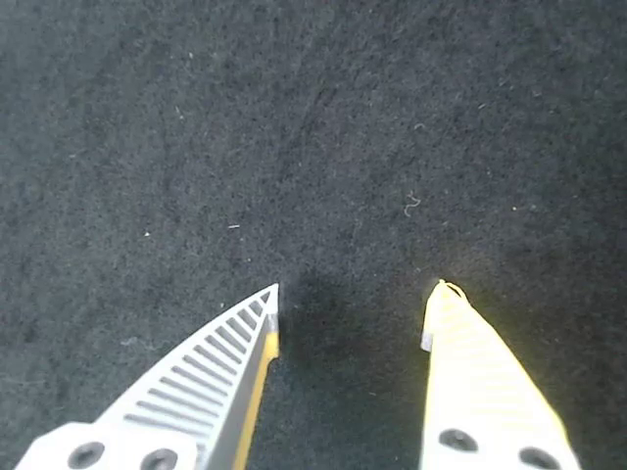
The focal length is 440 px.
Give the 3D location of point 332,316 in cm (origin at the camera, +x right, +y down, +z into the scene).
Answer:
(0.9, 2.7, 13.9)

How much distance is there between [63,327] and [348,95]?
120 mm

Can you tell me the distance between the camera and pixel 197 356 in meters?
0.096

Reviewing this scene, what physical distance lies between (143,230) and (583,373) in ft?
0.465

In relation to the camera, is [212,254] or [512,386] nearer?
[512,386]

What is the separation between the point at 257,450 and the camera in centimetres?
14.3

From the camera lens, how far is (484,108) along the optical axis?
0.434 ft

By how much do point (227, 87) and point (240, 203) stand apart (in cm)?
3.6

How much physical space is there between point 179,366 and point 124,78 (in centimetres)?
9.7

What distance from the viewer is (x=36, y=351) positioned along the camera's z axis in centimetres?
15.1

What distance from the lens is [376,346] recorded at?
13.8cm

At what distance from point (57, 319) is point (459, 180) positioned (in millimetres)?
138

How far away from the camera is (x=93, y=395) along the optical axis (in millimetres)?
149

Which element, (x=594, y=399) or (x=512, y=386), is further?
(x=594, y=399)

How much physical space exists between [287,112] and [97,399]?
0.113 m

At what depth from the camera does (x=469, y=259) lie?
0.134m

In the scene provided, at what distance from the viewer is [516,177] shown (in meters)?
0.132

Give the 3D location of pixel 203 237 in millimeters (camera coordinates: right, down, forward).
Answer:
(-32, 3, 143)

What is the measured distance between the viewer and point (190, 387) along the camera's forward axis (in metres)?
0.088

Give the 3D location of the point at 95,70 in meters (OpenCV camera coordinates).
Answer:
(-0.067, -0.051, 0.145)
